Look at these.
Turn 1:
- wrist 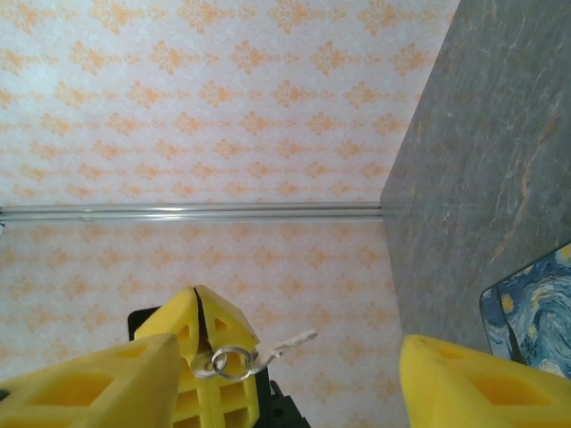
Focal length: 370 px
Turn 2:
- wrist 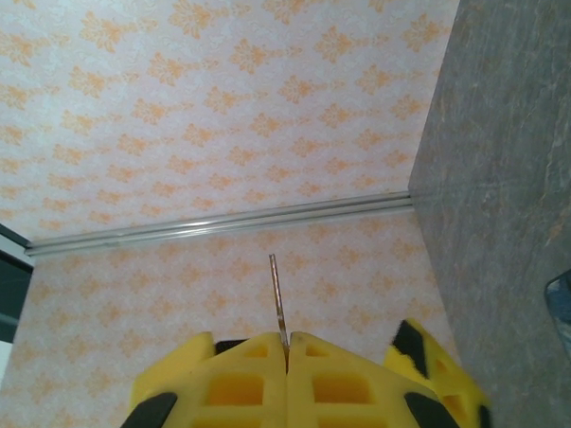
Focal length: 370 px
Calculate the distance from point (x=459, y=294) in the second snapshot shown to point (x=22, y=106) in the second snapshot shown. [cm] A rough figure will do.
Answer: 76 cm.
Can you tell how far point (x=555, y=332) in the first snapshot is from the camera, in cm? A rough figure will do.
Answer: 21 cm.
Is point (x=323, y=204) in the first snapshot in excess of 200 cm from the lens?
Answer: No.
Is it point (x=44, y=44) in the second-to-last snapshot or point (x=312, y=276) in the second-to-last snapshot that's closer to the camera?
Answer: Point (x=44, y=44) in the second-to-last snapshot.
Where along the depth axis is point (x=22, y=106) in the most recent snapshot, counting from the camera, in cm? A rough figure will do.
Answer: 58 cm.
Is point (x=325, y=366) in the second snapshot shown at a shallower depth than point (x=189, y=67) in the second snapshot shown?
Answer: Yes.
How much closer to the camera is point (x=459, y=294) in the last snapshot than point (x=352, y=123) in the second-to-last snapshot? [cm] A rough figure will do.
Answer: 9 cm.
